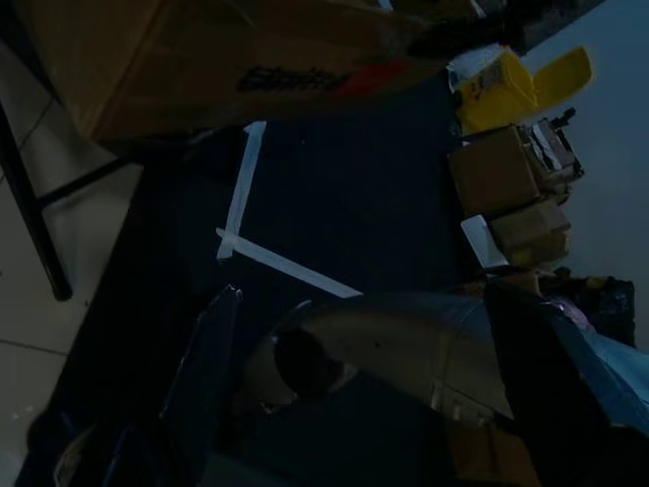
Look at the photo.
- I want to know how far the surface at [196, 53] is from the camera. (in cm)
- The camera is separated from the surface at [196, 53] by 28.1 centimetres.
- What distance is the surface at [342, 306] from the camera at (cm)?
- Along the camera's viewing axis, the surface at [342, 306] is 42.6 centimetres out.
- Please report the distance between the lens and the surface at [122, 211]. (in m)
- From where the picture was taken, the surface at [122, 211] is about 0.757 metres away.
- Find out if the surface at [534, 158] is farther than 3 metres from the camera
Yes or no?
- No.
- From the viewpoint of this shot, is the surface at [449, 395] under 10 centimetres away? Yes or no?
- No.
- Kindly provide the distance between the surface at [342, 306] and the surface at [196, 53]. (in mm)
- The surface at [196, 53] lies at a distance from the surface at [342, 306] of about 266 millimetres.
